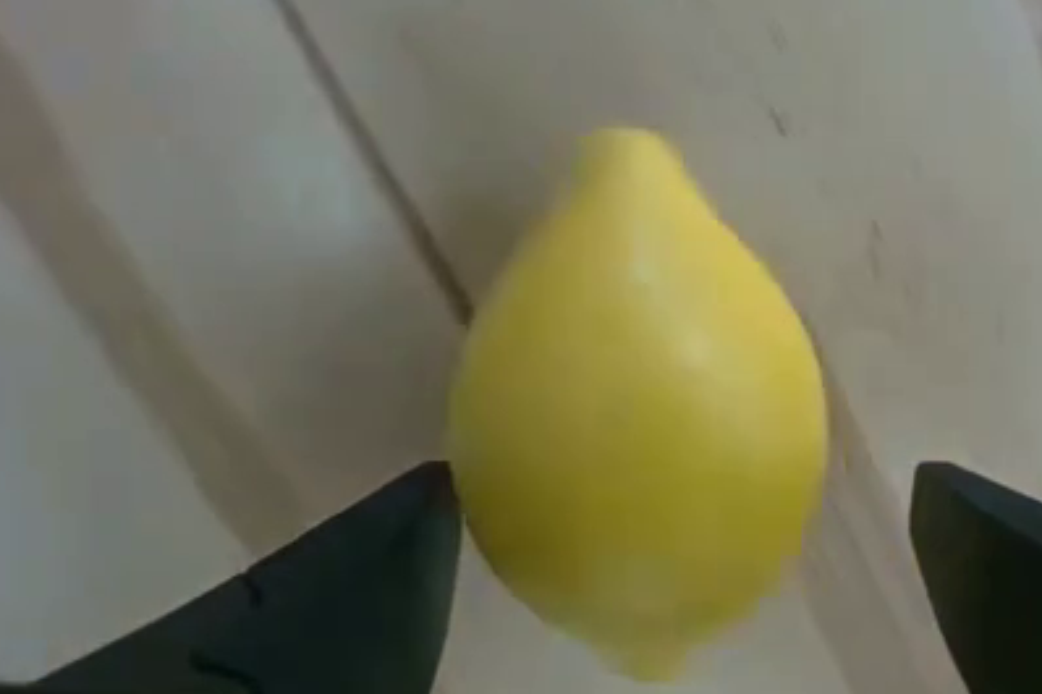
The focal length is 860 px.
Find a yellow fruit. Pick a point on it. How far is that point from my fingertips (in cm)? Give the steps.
Where the fingertips would meet: pixel (712, 503), depth ≈ 10.9 cm
Yellow fruit: pixel (637, 425), depth ≈ 8.8 cm
Ahead = object depth − fingertip depth = 8.8 − 10.9 = -2.1 cm
Right of the fingertips ≈ -1.0 cm
Down from the fingertips ≈ -1.1 cm
Distance = √(ahead² + right² + down²) = √((-2.1)² + (-1.0)² + (-1.1)²) = 2.6 cm
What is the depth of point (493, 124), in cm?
11.4
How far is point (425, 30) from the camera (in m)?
0.110
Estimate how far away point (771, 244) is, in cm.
12.1
